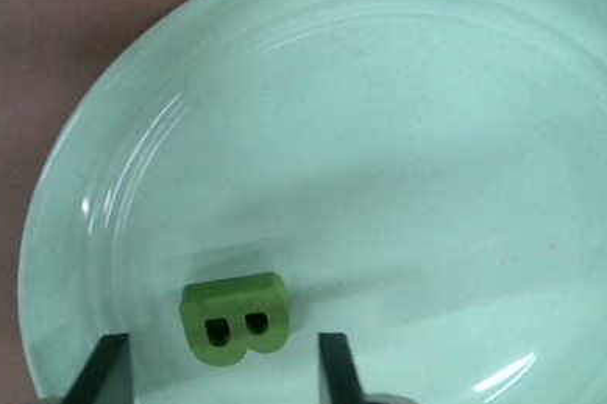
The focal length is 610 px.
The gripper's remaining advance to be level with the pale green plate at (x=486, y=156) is 1.1 centimeters.
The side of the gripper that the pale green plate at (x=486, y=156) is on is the right.
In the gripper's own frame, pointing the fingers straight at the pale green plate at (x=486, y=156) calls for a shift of 7.3 centimeters right and 5.5 centimeters up.
